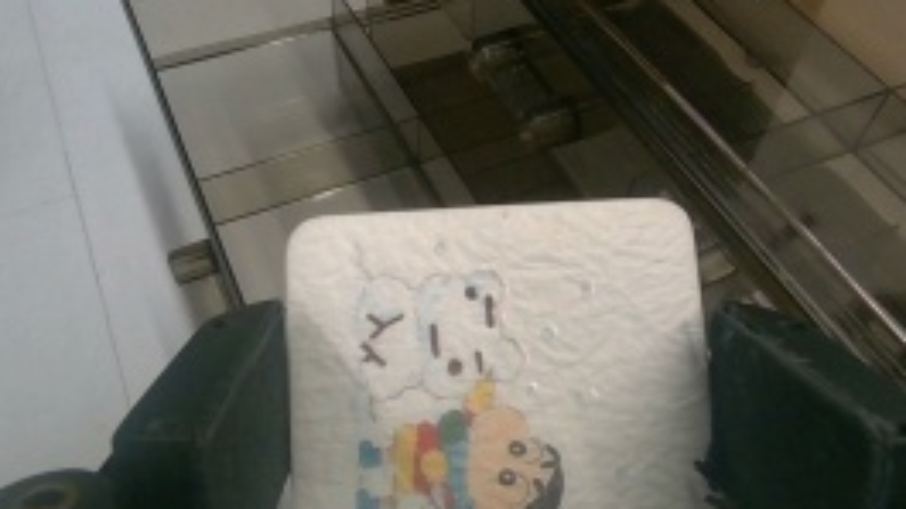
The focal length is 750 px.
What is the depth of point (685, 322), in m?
0.087
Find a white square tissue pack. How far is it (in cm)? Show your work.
Location: (497, 326)
Endpoints: (296, 430), (705, 407)
Size in the image = sqrt((705 - 296)**2 + (430 - 407)**2) = 410 px
Actual size ~ 4.8 cm
Depth = focal length * actual size / size in the image = 750 * 4.8 / 410 = 8.8 cm
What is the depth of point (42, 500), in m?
0.064
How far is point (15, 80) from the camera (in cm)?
29.2
